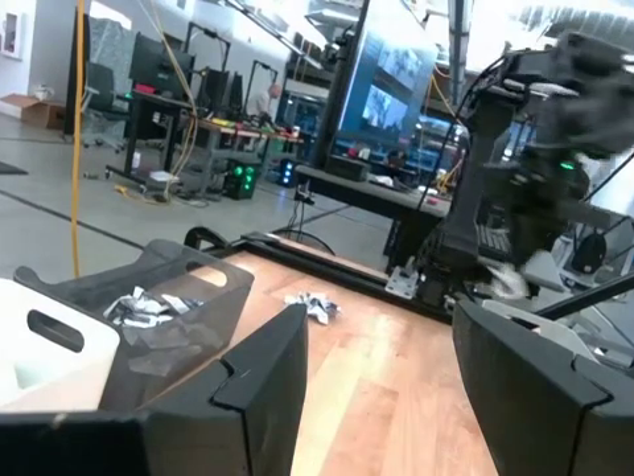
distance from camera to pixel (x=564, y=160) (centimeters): 46.1
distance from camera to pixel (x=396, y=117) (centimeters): 148.9
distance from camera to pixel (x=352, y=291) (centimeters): 77.4
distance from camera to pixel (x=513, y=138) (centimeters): 69.7
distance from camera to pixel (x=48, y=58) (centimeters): 559.5
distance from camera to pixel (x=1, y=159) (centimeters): 419.7
